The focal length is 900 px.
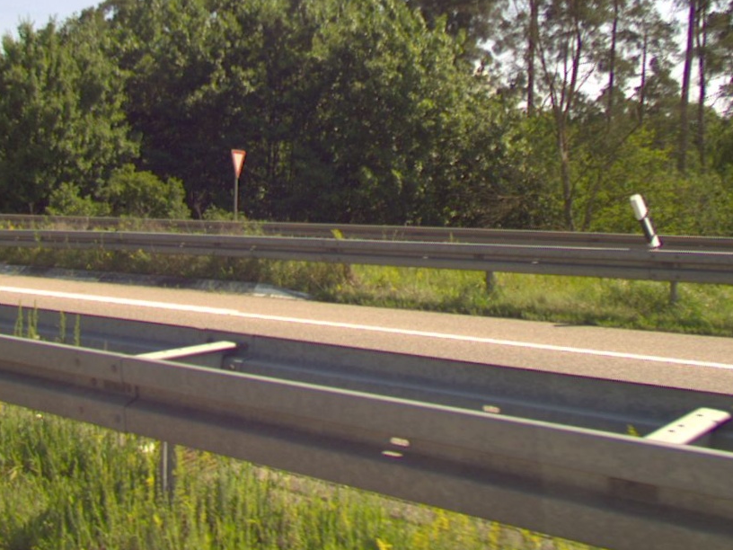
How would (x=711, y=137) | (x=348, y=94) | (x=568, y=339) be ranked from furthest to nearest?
1. (x=711, y=137)
2. (x=348, y=94)
3. (x=568, y=339)

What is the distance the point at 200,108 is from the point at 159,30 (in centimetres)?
705

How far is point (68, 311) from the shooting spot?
10.2 meters

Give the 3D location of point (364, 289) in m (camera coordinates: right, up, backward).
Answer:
(-0.05, -0.18, -11.60)

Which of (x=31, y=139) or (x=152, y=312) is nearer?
(x=152, y=312)

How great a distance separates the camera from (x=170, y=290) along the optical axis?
12259 millimetres

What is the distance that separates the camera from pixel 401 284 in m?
11.7

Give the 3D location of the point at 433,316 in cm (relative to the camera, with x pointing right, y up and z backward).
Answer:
(69, -42, -997)

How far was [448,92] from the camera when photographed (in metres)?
33.1

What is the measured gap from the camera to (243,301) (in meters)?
11.2

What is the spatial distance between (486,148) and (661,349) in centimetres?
2712

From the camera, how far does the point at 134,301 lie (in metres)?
11.1

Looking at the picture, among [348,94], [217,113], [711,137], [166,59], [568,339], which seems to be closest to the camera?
[568,339]

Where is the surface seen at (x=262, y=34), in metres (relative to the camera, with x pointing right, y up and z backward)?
(-4.38, 9.87, -37.15)

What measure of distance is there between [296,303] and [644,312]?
12.6 ft

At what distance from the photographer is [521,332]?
9100mm

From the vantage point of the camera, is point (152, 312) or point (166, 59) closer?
point (152, 312)

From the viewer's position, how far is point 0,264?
1494cm

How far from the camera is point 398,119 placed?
33.9 metres

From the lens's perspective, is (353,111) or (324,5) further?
(324,5)

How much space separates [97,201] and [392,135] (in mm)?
11414

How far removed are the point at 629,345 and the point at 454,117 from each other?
25276mm

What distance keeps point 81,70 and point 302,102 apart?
8912 millimetres
